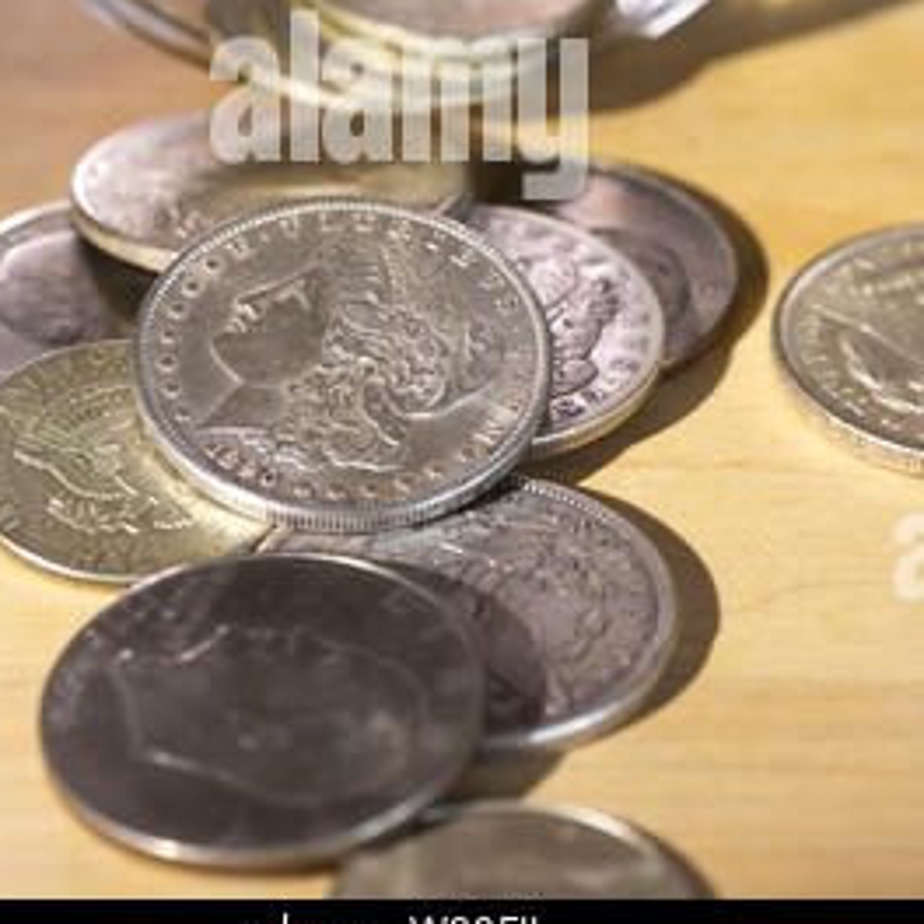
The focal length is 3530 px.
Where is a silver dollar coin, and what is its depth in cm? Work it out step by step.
Pixel: (264, 712)
Edges: (43, 740), (481, 684)
Span in pixels = √((481 - 43)² + (740 - 684)²) = 442 px
Actual span ≈ 3.8 cm
Distance = focal length × actual span / span in pixels = 3530 × 3.8 / 442 = 30.3 cm
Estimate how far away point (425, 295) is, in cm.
34.4
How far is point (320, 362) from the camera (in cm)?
33.8
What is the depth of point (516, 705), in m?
0.309
